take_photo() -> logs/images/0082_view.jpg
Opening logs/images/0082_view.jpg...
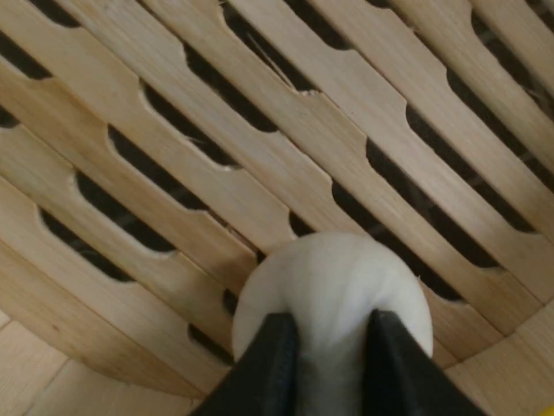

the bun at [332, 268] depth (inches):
4
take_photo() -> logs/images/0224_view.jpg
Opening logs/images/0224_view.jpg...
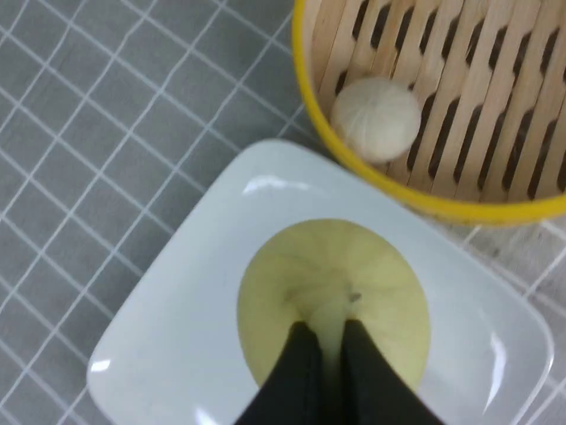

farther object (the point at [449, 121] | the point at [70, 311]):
point at [70, 311]
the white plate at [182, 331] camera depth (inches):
15
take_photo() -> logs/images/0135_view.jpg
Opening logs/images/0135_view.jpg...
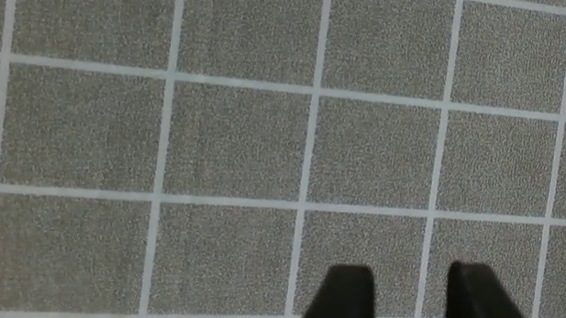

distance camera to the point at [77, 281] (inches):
11
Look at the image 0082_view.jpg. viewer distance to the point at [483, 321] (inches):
6
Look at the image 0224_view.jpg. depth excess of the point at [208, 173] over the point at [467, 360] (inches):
3
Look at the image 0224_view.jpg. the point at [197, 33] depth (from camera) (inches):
17
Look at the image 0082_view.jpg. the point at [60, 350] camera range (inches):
6
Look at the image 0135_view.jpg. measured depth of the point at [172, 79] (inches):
11
